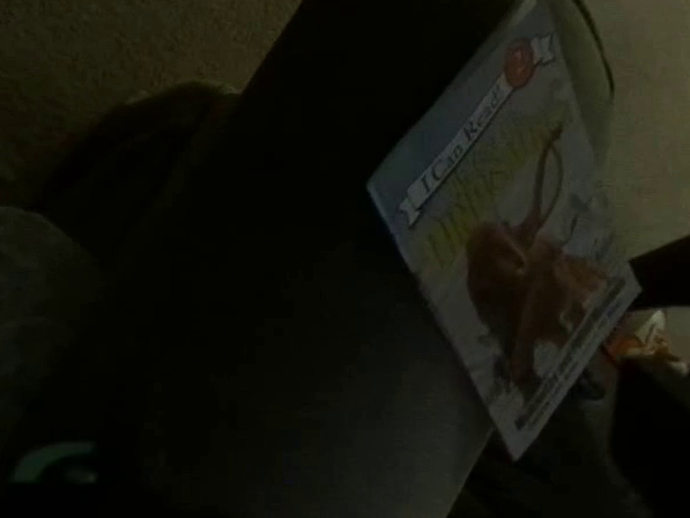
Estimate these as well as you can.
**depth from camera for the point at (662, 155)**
Looks like 1947 mm.

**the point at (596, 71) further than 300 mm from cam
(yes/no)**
yes

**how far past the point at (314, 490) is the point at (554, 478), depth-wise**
Something like 253 mm.

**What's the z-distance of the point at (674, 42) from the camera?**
Its depth is about 1882 mm.

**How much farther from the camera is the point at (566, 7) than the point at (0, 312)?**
The point at (566, 7) sits 71 mm further back.

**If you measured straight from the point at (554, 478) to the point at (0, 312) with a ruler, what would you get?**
Looks like 455 mm.

